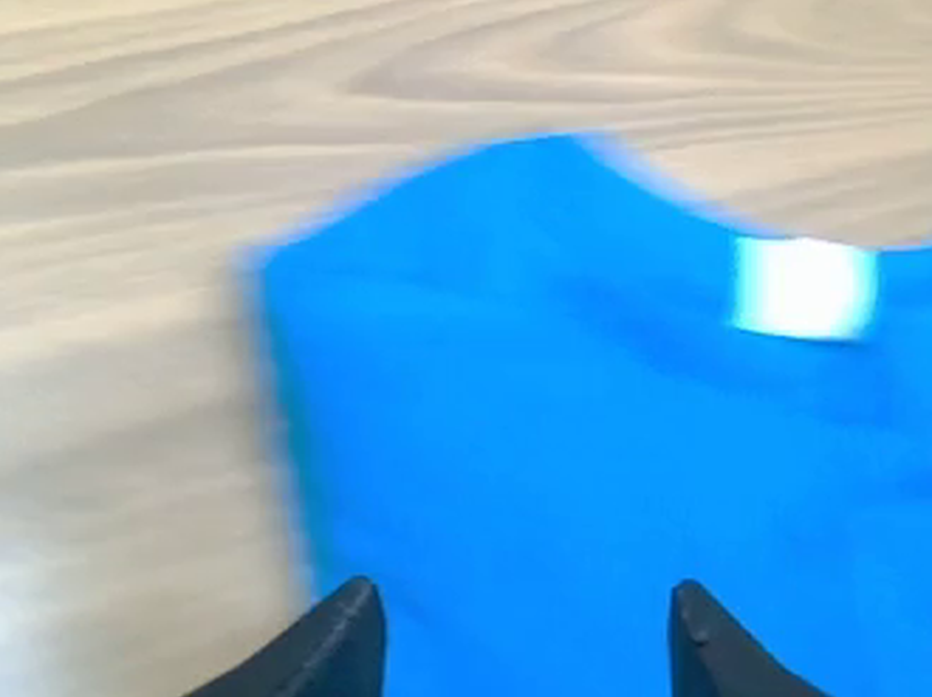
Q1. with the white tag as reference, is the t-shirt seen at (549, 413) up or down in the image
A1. down

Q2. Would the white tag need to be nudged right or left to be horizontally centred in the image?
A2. left

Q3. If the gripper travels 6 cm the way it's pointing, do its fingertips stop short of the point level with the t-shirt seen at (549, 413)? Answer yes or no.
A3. yes

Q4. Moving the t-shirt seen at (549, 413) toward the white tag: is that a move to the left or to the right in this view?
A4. right

